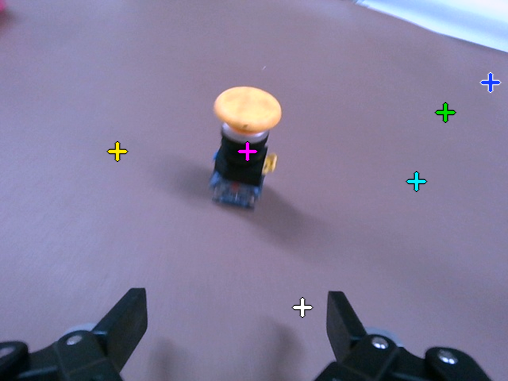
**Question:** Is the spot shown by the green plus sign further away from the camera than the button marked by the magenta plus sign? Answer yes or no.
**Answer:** yes

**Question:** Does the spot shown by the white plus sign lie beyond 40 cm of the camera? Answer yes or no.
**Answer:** no

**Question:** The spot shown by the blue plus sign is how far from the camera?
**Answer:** Maybe 39.3 cm.

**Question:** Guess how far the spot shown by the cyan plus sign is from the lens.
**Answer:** About 25.6 cm.

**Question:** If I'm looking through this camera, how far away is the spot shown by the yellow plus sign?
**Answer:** Roughly 23.9 cm.

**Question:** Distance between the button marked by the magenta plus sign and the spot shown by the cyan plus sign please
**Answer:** I'd say 15.5 cm.

